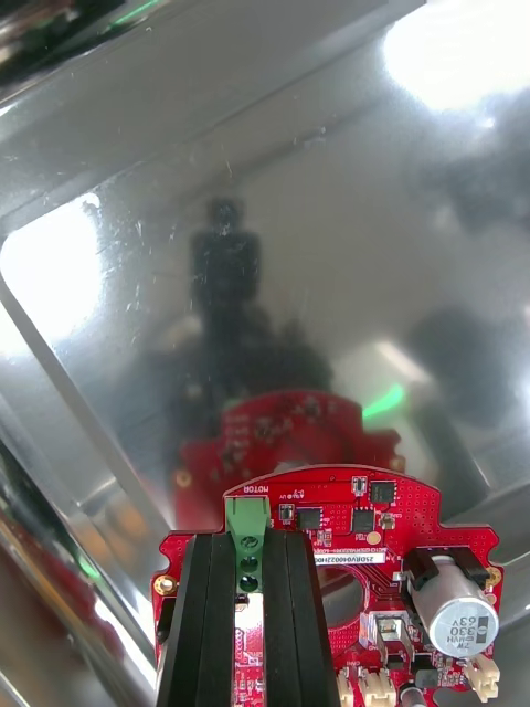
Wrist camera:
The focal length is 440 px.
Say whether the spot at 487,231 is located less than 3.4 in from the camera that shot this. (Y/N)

N

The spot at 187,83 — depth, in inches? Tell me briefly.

I'd say 4.4 in.

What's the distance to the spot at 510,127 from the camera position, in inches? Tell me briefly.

Maybe 4.7 in.

